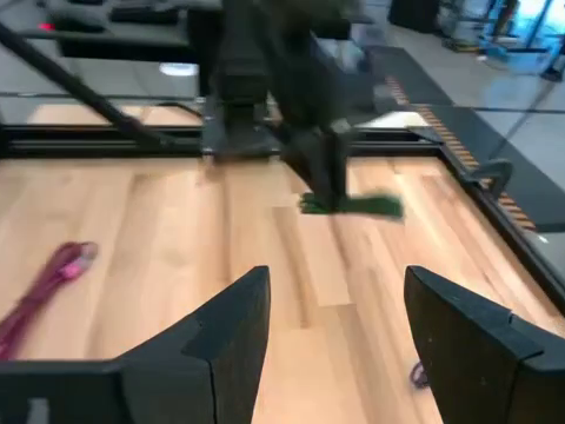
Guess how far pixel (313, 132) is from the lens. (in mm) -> Estimated at 335 mm.
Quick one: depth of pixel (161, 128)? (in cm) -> The camera is 65.3 cm from pixel (161, 128).
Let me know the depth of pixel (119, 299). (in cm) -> 41.4 cm.
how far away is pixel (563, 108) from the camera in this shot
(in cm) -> 311.6 cm, roughly.
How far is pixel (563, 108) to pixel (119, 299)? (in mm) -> That's roughly 3865 mm.
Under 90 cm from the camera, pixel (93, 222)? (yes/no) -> Yes.
